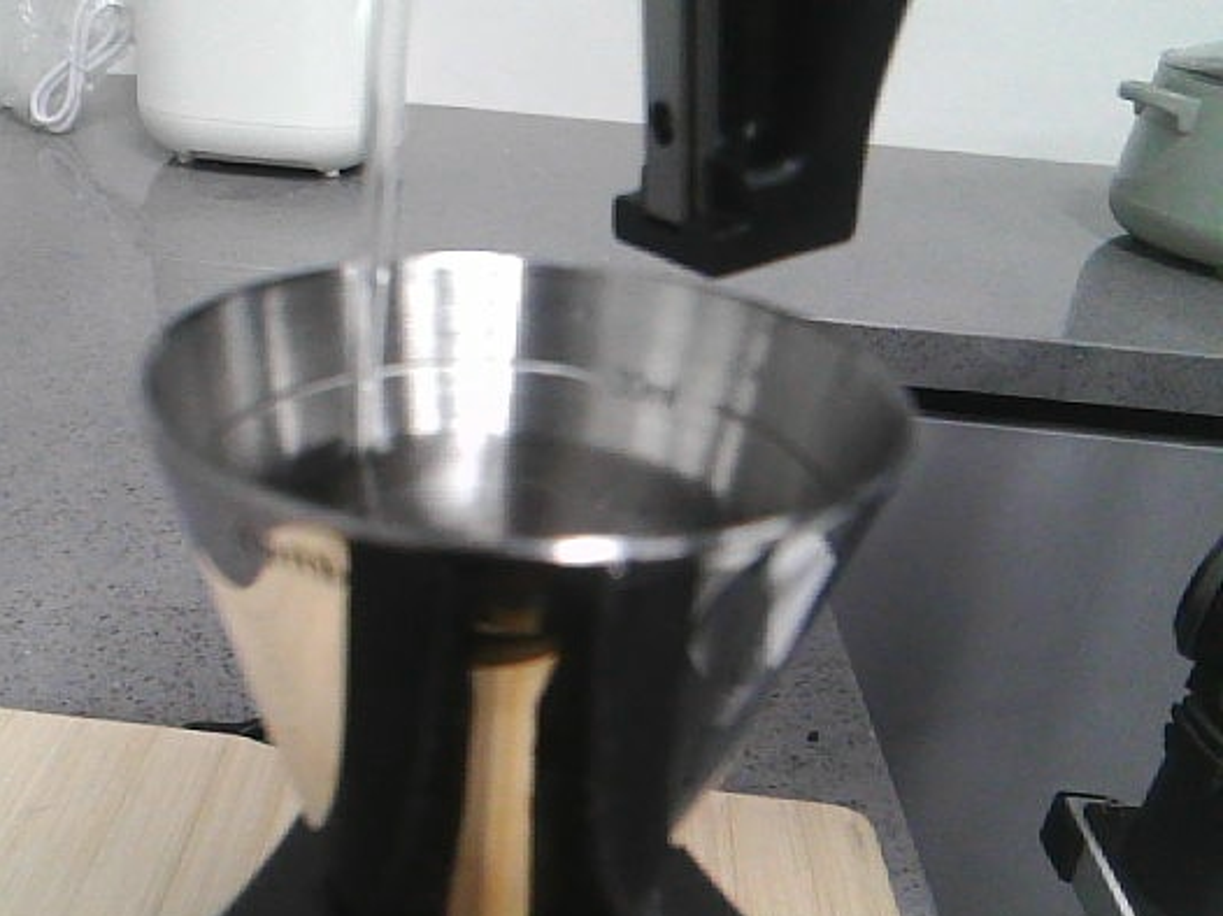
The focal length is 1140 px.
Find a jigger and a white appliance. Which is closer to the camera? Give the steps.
Jigger: at (517, 552), depth ~ 5.4 cm
White appliance: at (242, 80), depth ~ 89.1 cm
Compare the depths: 5.4 < 89.1
Closer: jigger
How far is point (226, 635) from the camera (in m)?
0.400
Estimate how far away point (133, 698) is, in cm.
36.7
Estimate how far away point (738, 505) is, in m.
0.098
